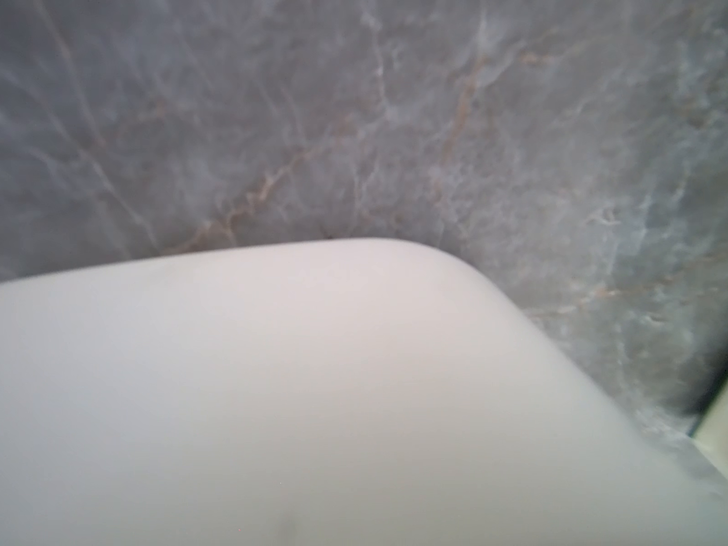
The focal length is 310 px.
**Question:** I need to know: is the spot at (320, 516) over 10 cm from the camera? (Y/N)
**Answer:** N

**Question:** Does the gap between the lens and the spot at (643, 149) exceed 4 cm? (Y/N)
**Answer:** Y

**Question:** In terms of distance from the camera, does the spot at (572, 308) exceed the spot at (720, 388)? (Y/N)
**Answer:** N

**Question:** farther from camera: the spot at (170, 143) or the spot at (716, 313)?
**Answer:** Probably the spot at (716, 313).

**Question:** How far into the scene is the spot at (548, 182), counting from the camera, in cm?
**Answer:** Estimated at 7 cm.

